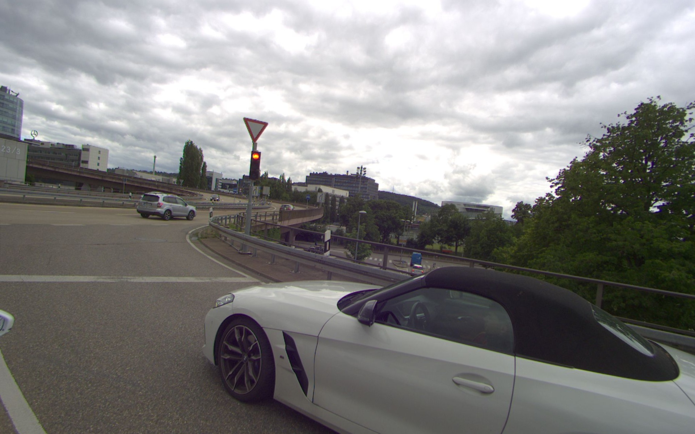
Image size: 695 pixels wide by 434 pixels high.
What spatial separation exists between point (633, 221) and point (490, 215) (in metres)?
49.3

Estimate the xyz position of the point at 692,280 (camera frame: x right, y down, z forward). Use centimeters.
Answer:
(1062, 162, 1106)

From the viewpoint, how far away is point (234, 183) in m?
51.8

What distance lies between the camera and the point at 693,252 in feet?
40.7

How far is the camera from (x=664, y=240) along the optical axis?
12388 millimetres

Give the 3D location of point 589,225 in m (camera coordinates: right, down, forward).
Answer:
(9.79, -0.07, 14.58)

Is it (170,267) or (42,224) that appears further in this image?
(42,224)

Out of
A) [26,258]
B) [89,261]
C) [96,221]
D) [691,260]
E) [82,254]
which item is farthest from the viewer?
[96,221]

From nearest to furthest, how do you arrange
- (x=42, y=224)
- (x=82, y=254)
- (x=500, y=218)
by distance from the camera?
(x=82, y=254)
(x=42, y=224)
(x=500, y=218)

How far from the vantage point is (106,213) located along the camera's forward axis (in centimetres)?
2398

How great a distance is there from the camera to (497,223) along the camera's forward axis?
52549 mm

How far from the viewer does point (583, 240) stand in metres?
14.0

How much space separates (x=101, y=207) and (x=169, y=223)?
31.6 feet

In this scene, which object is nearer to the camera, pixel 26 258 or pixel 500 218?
pixel 26 258

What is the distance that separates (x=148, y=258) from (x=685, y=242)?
17.3 metres

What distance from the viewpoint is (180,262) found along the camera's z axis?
359 inches

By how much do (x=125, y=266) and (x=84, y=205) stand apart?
2375 cm

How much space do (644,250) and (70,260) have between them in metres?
17.2

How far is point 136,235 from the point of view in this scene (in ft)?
45.9

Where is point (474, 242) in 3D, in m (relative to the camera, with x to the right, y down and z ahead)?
(21.05, 2.63, 59.83)

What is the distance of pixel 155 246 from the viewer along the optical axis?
11370 mm

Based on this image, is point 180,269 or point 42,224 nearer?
point 180,269

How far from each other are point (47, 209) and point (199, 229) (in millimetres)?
9182
